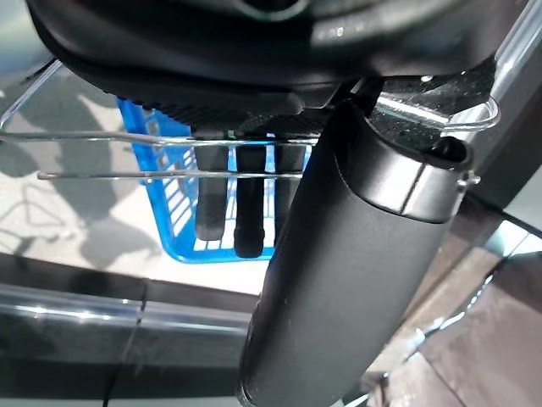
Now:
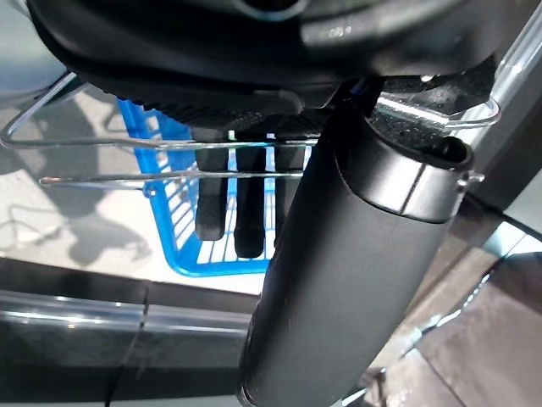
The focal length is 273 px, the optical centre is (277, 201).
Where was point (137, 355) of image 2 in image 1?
[135, 352]
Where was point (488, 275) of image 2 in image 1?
[491, 276]
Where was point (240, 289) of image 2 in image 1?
[240, 289]
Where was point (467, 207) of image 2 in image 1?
[468, 206]
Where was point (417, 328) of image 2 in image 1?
[420, 331]
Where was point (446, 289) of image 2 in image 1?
[448, 290]
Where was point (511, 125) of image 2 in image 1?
[507, 122]
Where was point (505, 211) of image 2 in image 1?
[505, 209]
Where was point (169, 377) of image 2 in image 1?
[167, 376]
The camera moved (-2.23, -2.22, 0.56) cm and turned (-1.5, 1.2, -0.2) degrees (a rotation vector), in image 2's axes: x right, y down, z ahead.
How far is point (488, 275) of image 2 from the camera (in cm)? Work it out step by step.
Match in image 1: (491, 276)
Lens distortion: small
Corrected for the turn = (491, 276) rotated by (1.5, -1.2, 0.2) degrees = (480, 268)
Parallax in x = 480 - 488 = -8 px, too small to triangulate
Depth by eye: about 93.8 cm
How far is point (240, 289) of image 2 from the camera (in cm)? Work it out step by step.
Match in image 1: (240, 289)
Lens distortion: small
Corrected for the turn = (240, 289) rotated by (1.5, -1.2, 0.2) degrees = (234, 281)
Parallax in y = 281 - 289 = -8 px, too small to triangulate
Depth by eye: about 84.0 cm
